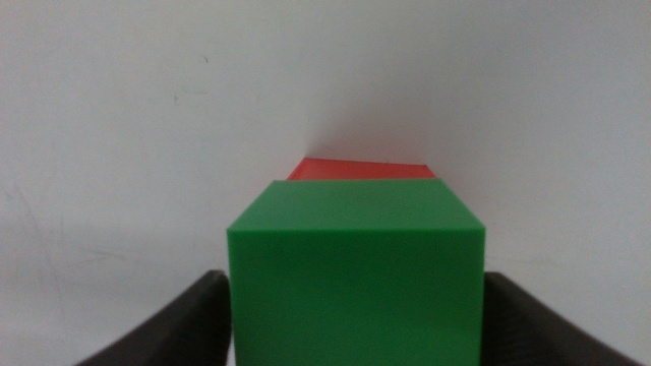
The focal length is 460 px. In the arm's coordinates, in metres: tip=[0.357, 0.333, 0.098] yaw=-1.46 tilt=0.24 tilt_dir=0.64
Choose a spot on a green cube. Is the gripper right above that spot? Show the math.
Green cube: at (356, 280)
Going straight down, the gripper lands at: (350, 305)
Gap right in the image ≈ 0.002 m
Gap up in the image ≈ 0.015 m
Image right, in the arm's axes = (cos(yaw), sin(yaw)) = (cos(-1.46), sin(-1.46)) = (0.111, -0.994)
Image up, in the arm's axes = (-sin(yaw), cos(yaw)) = (0.994, 0.111)
Move = gap right × image right + gap up × image up = 0.002 × (0.111, -0.994) + 0.015 × (0.994, 0.111) = (0.015, 0.000) m
New position = tip + move = (0.357, 0.333) + (0.015, 0.000) = (0.372, 0.333) m
Length of the move = √(0.015² + 0.000²) = 0.015 m
Lined up (within 0.02 m)? 0.015 < 0.02, so yes
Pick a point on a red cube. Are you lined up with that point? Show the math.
Red cube: at (361, 170)
Going straight down, the gripper lands at: (350, 305)
Gap right in the image ≈ -0.001 m
Gap up in the image ≈ 0.027 m
Image right, in the arm's axes = (cos(yaw), sin(yaw)) = (cos(-1.46), sin(-1.46)) = (0.111, -0.994)
Image up, in the arm's axes = (-sin(yaw), cos(yaw)) = (0.994, 0.111)
Move = gap right × image right + gap up × image up = -0.001 × (0.111, -0.994) + 0.027 × (0.994, 0.111) = (0.027, 0.004) m
New position = tip + move = (0.357, 0.333) + (0.027, 0.004) = (0.384, 0.337) m
Length of the move = √(0.027² + 0.004²) = 0.027 m
Lined up (within 0.02 m)? 0.027 ≥ 0.02, so no
